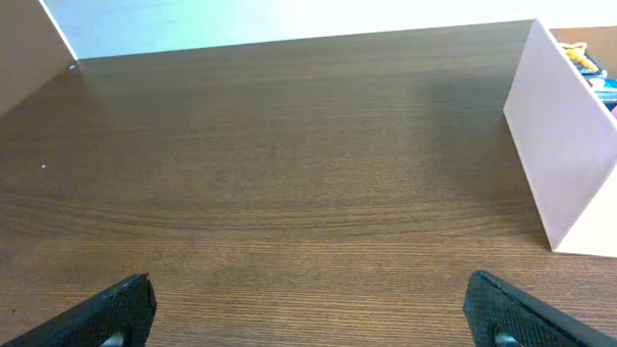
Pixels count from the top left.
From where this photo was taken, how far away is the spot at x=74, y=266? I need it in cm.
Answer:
About 28.6 cm
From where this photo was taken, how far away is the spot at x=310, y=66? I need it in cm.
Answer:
About 50.2 cm
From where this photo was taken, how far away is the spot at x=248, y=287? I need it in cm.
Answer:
About 25.1 cm
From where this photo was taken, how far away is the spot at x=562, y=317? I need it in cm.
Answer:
About 6.5 cm
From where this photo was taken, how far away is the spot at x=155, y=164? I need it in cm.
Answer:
About 37.6 cm
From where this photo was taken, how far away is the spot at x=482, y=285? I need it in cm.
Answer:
About 8.7 cm
